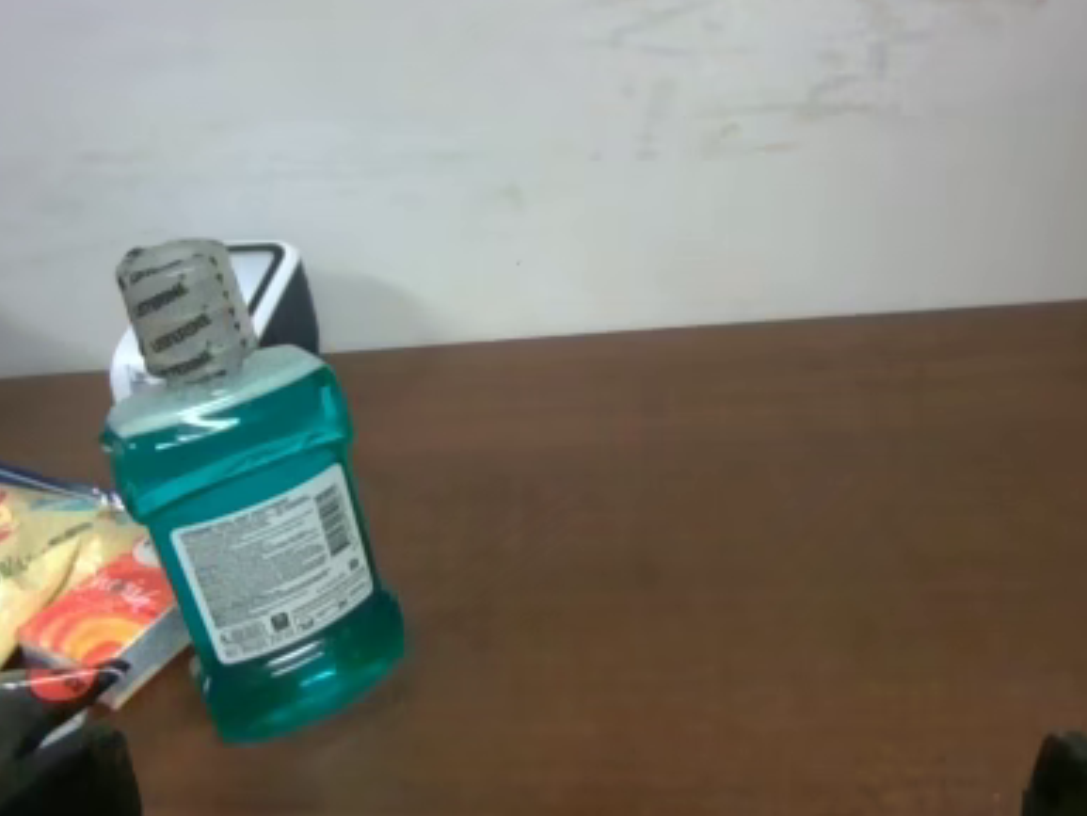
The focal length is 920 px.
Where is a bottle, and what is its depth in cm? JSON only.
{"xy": [224, 441], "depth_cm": 27.9}
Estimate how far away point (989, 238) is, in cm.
58.7
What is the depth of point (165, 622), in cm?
36.6
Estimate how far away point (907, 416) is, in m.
0.492
